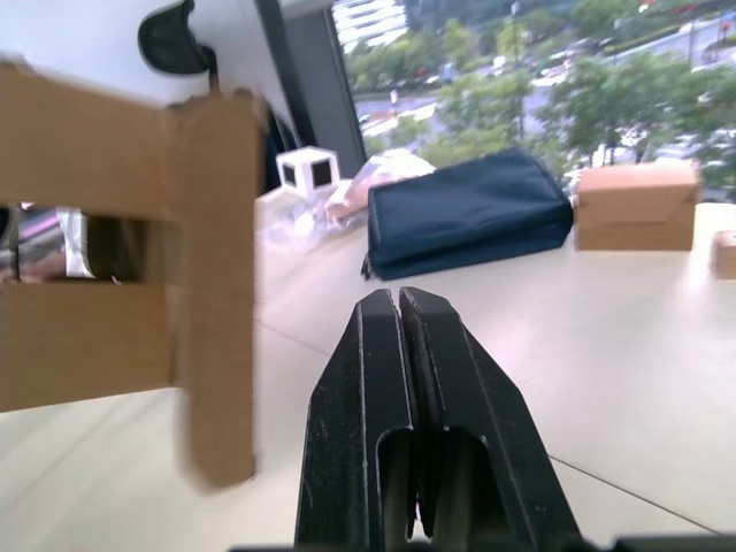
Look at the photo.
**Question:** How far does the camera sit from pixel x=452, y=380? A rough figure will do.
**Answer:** 7 cm.

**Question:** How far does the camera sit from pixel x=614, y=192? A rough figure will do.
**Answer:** 40 cm.

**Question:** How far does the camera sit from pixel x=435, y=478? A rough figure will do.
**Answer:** 6 cm.

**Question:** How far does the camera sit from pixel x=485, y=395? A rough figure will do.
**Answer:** 6 cm.

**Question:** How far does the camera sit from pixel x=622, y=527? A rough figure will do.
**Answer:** 22 cm.

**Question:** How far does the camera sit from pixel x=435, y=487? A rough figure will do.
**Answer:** 6 cm.

